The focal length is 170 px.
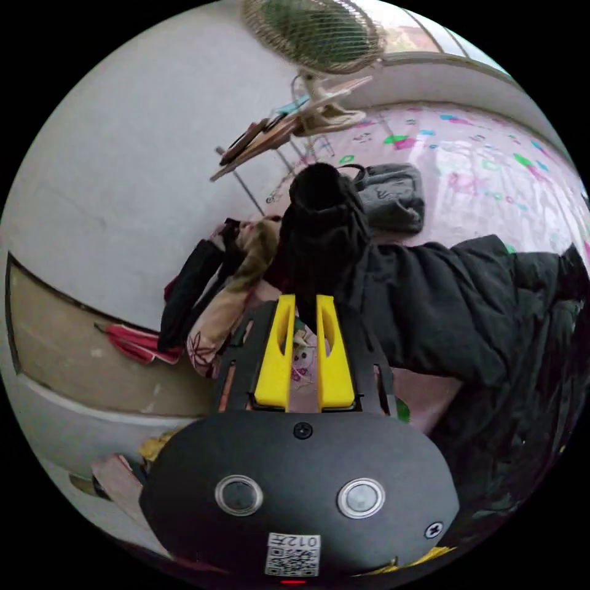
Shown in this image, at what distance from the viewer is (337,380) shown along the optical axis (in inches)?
2.66

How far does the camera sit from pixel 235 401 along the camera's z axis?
0.194ft

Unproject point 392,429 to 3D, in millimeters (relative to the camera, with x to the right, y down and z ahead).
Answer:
(32, 44, 43)

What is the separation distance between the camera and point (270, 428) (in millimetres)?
46

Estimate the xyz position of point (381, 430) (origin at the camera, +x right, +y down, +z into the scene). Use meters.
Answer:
(0.028, 0.043, 0.043)

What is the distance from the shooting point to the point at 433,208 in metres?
0.370

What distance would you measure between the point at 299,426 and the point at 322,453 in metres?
0.012

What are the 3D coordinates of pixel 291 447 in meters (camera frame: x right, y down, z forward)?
(-0.002, 0.045, 0.041)

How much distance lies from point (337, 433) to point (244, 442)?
0.030 m

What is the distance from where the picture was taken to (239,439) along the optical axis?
1.67 inches

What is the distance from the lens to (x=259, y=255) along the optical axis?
42.1cm

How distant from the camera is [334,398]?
6.1 centimetres

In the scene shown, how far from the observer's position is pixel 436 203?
0.366m

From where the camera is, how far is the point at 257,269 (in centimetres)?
42.0
